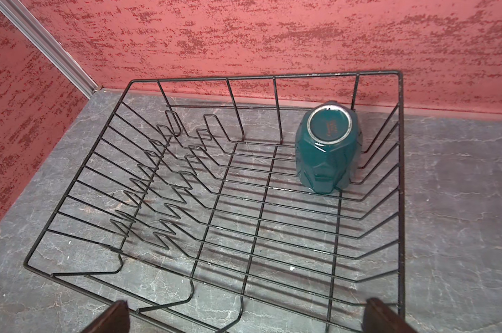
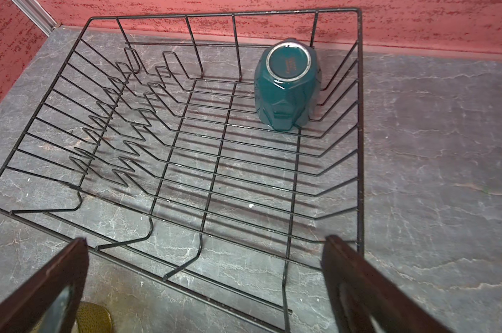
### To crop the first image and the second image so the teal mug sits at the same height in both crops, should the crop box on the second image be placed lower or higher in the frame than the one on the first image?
Higher

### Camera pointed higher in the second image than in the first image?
No

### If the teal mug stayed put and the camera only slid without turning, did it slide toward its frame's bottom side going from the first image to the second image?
Yes

